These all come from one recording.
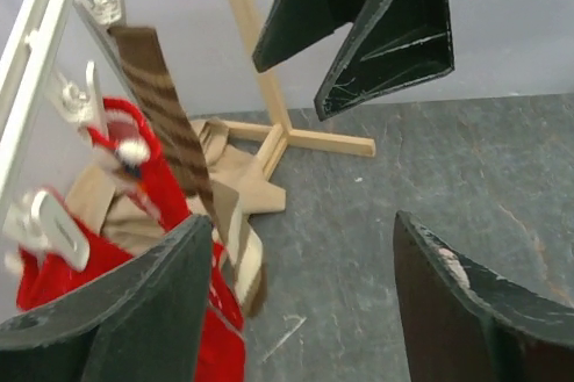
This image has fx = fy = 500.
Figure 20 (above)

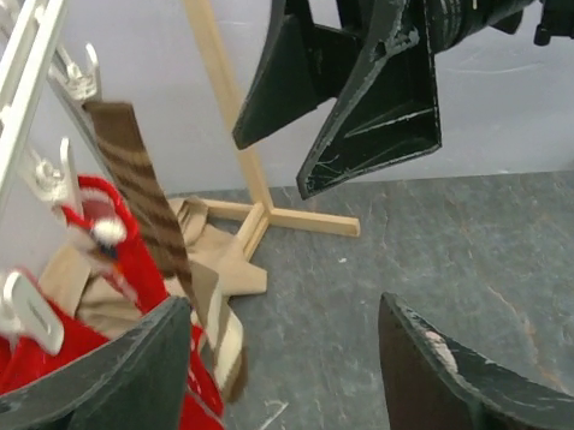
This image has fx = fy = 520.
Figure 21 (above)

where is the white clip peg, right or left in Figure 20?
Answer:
Left.
